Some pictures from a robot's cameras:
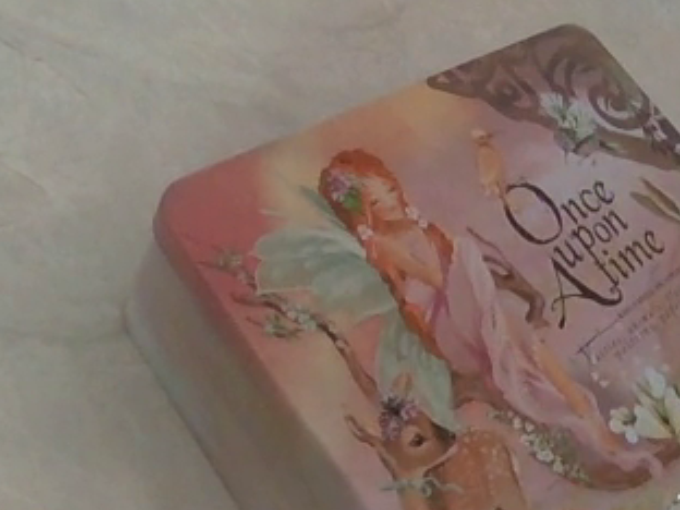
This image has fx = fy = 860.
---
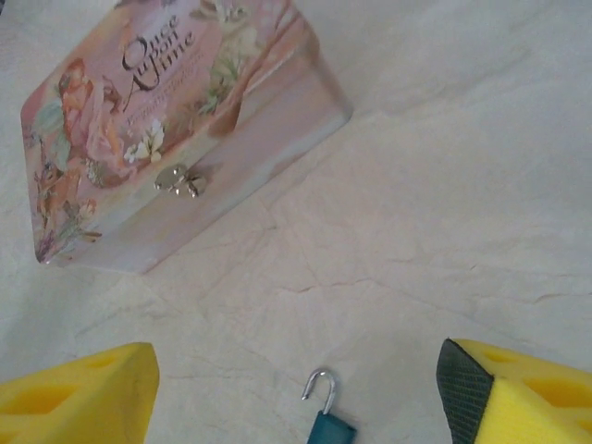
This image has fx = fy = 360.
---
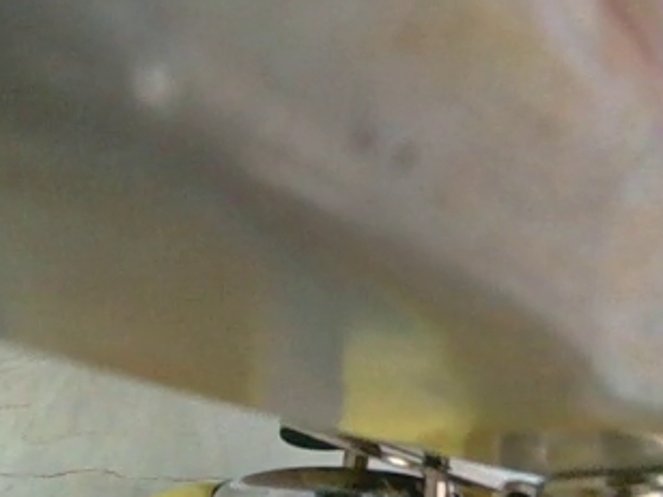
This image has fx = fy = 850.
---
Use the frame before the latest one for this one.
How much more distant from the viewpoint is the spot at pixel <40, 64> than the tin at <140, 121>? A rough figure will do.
The range offset of the spot at pixel <40, 64> beyond the tin at <140, 121> is 280 millimetres.
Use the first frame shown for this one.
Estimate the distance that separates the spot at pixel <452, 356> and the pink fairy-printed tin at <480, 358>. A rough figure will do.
A string stretched from the spot at pixel <452, 356> to the pink fairy-printed tin at <480, 358> would measure 11 millimetres.
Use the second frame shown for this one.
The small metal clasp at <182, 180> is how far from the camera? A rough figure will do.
The small metal clasp at <182, 180> sits 236 millimetres from the camera.
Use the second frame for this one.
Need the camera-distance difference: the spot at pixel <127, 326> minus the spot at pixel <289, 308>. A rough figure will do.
Along the optical axis, the spot at pixel <127, 326> is offset behind the spot at pixel <289, 308> by 65 millimetres.
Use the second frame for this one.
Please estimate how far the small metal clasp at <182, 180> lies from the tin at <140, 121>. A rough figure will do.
As the crow flies, the small metal clasp at <182, 180> to the tin at <140, 121> is 53 millimetres.
